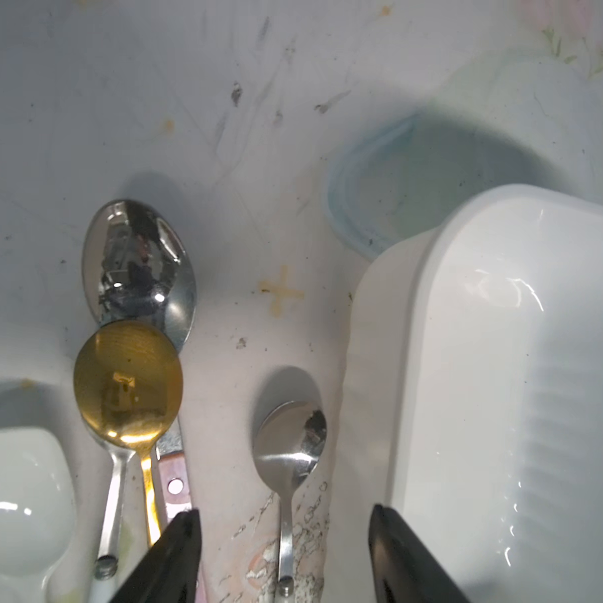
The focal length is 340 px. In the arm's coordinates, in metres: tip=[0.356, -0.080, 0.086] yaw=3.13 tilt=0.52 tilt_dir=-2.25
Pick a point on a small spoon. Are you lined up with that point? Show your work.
Small spoon: at (291, 436)
Going straight down, the gripper lands at: (238, 417)
Gap right in the image ~ 0.019 m
Gap up in the image ~ -0.004 m
Image right, in the arm's axes = (cos(yaw), sin(yaw)) = (cos(3.13), sin(3.13)) = (-1.000, 0.012)
Image up, in the arm's axes = (-sin(yaw), cos(yaw)) = (-0.012, -1.000)
Move = gap right * image right + gap up * image up = 0.019 * (-1.000, 0.012) + (-0.004) * (-0.012, -1.000) = (-0.019, 0.004) m
New position = tip + move = (0.356, -0.080) + (-0.019, 0.004) = (0.337, -0.076) m
Length of the move = sqrt((-0.019)**2 + 0.004**2) = 0.019 m
Lined up (within 0.02 m)? 0.019 < 0.02, so yes
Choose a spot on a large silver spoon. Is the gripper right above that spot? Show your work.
Large silver spoon: at (136, 269)
Going straight down, the gripper lands at: (238, 417)
Gap right in the image ~ -0.041 m
Gap up in the image ~ 0.064 m
Image right, in the arm's axes = (cos(yaw), sin(yaw)) = (cos(3.13), sin(3.13)) = (-1.000, 0.012)
Image up, in the arm's axes = (-sin(yaw), cos(yaw)) = (-0.012, -1.000)
Move = gap right * image right + gap up * image up = -0.041 * (-1.000, 0.012) + 0.064 * (-0.012, -1.000) = (0.040, -0.064) m
New position = tip + move = (0.356, -0.080) + (0.040, -0.064) = (0.396, -0.144) m
Length of the move = sqrt(0.040**2 + (-0.064)**2) = 0.075 m
Lined up (within 0.02 m)? 0.075 >= 0.02, so no
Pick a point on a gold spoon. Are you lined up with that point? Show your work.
Gold spoon: at (126, 365)
Going straight down, the gripper lands at: (238, 417)
Gap right in the image ~ -0.046 m
Gap up in the image ~ 0.029 m
Image right, in the arm's axes = (cos(yaw), sin(yaw)) = (cos(3.13), sin(3.13)) = (-1.000, 0.012)
Image up, in the arm's axes = (-sin(yaw), cos(yaw)) = (-0.012, -1.000)
Move = gap right * image right + gap up * image up = -0.046 * (-1.000, 0.012) + 0.029 * (-0.012, -1.000) = (0.046, -0.030) m
New position = tip + move = (0.356, -0.080) + (0.046, -0.030) = (0.402, -0.110) m
Length of the move = sqrt(0.046**2 + (-0.030)**2) = 0.055 m
Lined up (within 0.02 m)? 0.055 >= 0.02, so no
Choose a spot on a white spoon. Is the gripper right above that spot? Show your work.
White spoon: at (12, 493)
Going straight down, the gripper lands at: (238, 417)
Gap right in the image ~ -0.087 m
Gap up in the image ~ -0.013 m
Image right, in the arm's axes = (cos(yaw), sin(yaw)) = (cos(3.13), sin(3.13)) = (-1.000, 0.012)
Image up, in the arm's axes = (-sin(yaw), cos(yaw)) = (-0.012, -1.000)
Move = gap right * image right + gap up * image up = -0.087 * (-1.000, 0.012) + (-0.013) * (-0.012, -1.000) = (0.087, 0.012) m
New position = tip + move = (0.356, -0.080) + (0.087, 0.012) = (0.443, -0.068) m
Length of the move = sqrt(0.087**2 + 0.012**2) = 0.088 m
Lined up (within 0.02 m)? 0.088 >= 0.02, so no
